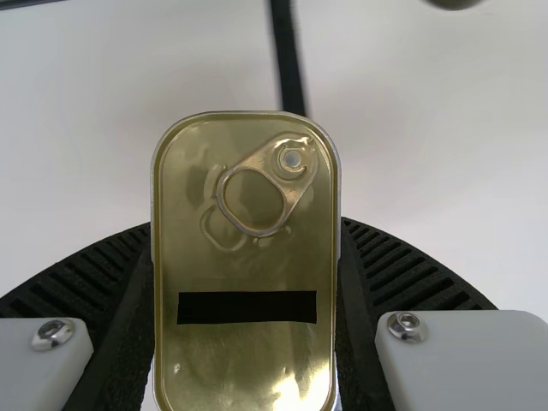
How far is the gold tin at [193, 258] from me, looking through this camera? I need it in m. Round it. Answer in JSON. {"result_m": 0.09}
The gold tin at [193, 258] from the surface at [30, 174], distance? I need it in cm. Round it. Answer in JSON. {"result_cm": 22}
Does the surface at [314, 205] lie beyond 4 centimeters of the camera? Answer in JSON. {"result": true}
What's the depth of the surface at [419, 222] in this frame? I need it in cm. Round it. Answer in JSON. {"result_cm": 23}
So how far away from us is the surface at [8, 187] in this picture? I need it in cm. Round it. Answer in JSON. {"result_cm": 25}
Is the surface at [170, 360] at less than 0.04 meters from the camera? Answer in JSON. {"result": false}
